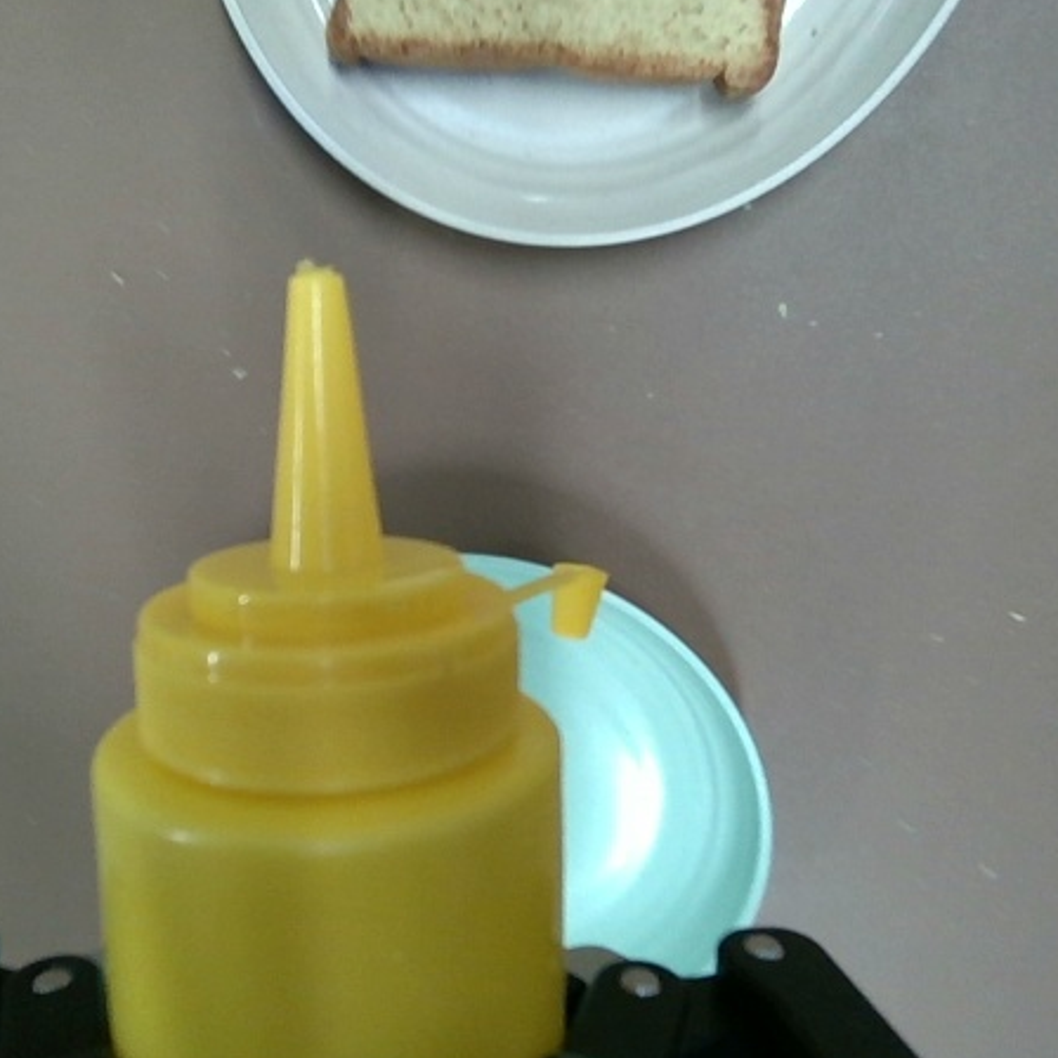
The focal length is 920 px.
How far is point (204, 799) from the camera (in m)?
0.077
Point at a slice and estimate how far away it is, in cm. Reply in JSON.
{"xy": [638, 36], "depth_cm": 23.0}
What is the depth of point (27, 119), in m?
0.282
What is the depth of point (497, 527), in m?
0.298
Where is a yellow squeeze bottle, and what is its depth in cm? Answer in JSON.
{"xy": [329, 787], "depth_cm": 7.7}
